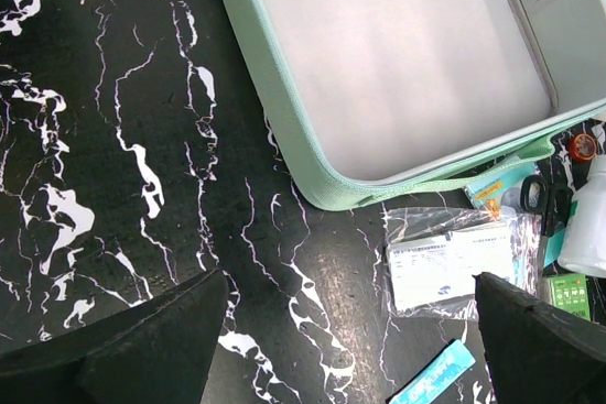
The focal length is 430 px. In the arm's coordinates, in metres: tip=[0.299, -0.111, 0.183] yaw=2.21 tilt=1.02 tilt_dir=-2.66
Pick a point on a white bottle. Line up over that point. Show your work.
White bottle: at (595, 237)
Where the gripper would land: (289, 281)
Offset right in the picture ≈ 0.235 m
Offset up in the picture ≈ 0.038 m
Picture right, in the arm's axes = (cos(yaw), sin(yaw)) = (cos(2.21), sin(2.21)) = (-0.597, 0.803)
Picture up, in the arm's axes = (-sin(yaw), cos(yaw)) = (-0.803, -0.597)
Move = offset right × picture right + offset up × picture up = 0.235 × (-0.597, 0.803) + 0.038 × (-0.803, -0.597) = (-0.171, 0.166) m
New position = tip + move = (0.299, -0.111) + (-0.171, 0.166) = (0.128, 0.055) m
Length of the move = √((-0.171)² + 0.166²) = 0.238 m
Lined up already (within 0.02 m)? 0.238 ≥ 0.02, so no
